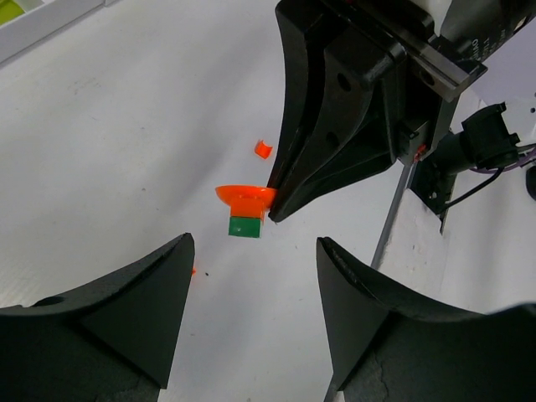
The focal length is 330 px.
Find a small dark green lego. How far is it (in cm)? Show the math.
Location: (240, 226)
Opposite edges: (229, 225), (260, 228)
Apparent size = √((260 − 229)² + (228 − 225)²) = 31 px
True size ≈ 1.6 cm
Distance = focal length × true size ÷ apparent size = 330 × 1.6 ÷ 31 = 17.0 cm
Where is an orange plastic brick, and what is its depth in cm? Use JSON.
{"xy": [263, 150], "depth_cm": 39.3}
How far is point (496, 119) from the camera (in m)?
0.454
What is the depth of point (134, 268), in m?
0.101
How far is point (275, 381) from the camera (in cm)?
32.5
